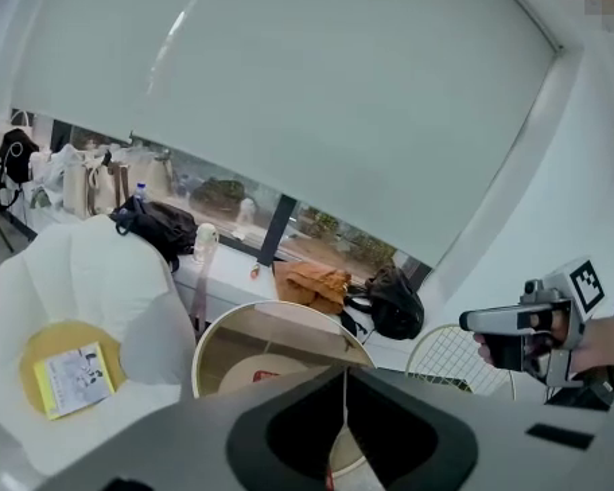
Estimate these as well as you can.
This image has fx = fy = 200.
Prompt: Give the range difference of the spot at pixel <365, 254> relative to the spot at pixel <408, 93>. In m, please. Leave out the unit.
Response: 0.615

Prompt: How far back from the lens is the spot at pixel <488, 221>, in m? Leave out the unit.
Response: 0.779

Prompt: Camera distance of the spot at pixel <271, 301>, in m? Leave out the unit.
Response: 0.771

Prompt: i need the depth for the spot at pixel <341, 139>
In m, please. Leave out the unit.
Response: 0.800

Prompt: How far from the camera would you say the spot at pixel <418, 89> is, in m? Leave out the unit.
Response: 0.690

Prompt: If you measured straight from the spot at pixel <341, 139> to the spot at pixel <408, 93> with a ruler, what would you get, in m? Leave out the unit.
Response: 0.364

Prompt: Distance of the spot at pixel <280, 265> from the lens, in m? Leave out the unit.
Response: 1.030

